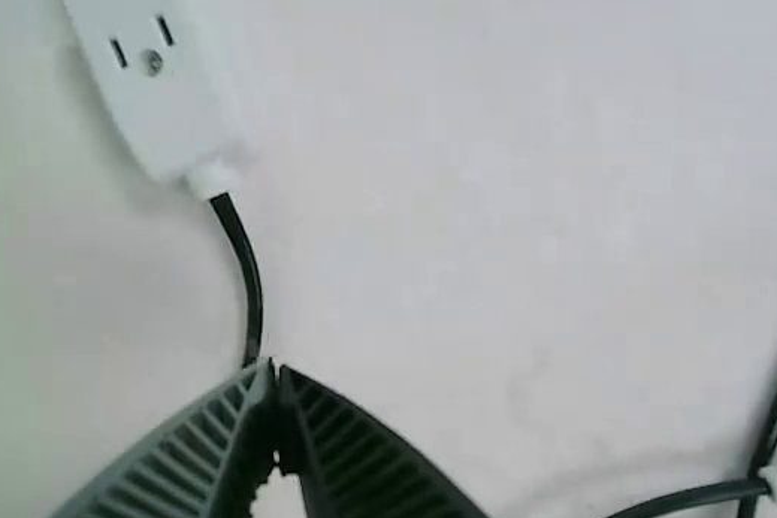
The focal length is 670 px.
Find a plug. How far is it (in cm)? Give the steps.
Pixel: (130, 23)
Edges: (102, 95), (203, 52)
Span in the image = √((203 − 102)² + (95 − 52)²) = 110 px
Real span ≈ 2.8 cm
Depth = focal length × real span ÷ span in the image = 670 × 2.8 ÷ 110 = 17.1 cm
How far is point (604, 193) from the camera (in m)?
0.160
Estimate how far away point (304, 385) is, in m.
0.123
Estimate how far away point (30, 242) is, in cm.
18.0
